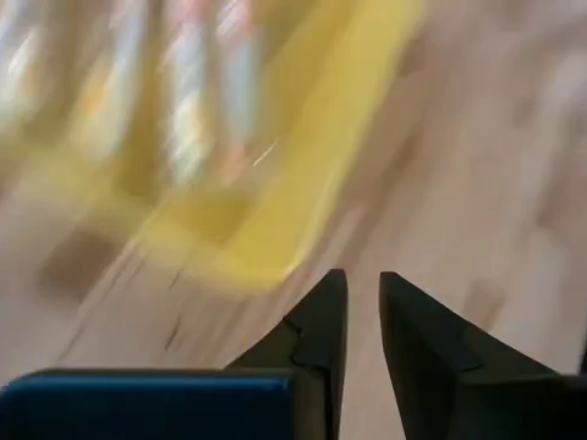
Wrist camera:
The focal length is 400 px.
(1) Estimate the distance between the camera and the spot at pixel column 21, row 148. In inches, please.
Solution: 6.2 in
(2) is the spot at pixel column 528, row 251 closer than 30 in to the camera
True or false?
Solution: True
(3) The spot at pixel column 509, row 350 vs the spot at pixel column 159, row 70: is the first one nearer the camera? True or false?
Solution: True
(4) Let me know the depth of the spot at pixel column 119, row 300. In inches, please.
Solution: 6.5 in
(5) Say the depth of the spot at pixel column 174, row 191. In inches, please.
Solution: 6.9 in
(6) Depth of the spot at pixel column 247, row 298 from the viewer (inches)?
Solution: 7.4 in
